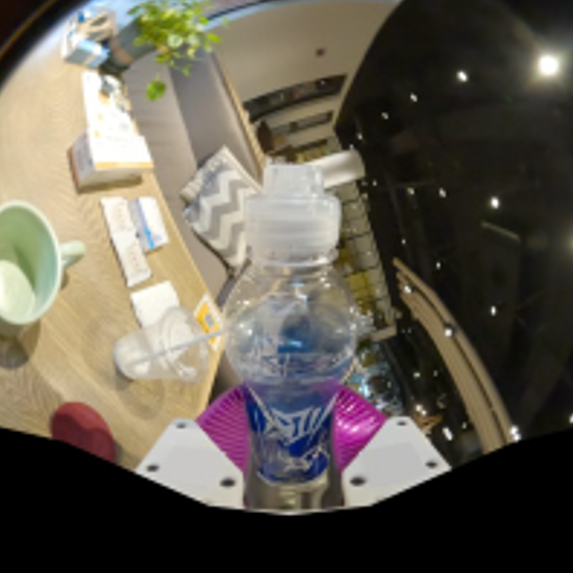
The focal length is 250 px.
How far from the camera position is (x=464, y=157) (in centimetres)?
221.6

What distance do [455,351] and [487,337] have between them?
656 mm

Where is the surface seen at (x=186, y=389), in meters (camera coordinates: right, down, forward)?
(-0.173, 0.177, 0.388)

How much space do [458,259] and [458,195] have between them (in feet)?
3.346

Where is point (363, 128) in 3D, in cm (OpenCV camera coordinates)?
(150.0, -311.4, 411.4)

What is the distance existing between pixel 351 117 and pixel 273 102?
6.060 ft

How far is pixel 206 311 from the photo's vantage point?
0.553 meters

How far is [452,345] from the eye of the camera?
11.404 ft

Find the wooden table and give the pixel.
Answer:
[53, 195]

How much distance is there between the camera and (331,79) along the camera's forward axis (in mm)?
2968

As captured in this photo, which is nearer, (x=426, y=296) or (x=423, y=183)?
(x=423, y=183)

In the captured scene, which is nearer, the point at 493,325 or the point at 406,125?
the point at 493,325

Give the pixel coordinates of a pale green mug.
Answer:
(18, 264)

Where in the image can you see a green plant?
(175, 21)

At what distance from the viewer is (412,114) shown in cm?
272.1

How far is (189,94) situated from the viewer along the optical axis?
3.489 feet

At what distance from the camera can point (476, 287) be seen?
9.719ft

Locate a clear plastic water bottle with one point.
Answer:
[290,325]

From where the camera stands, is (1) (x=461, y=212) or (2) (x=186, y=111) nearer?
(2) (x=186, y=111)

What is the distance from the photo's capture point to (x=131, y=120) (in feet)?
1.249

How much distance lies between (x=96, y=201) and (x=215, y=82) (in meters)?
1.325
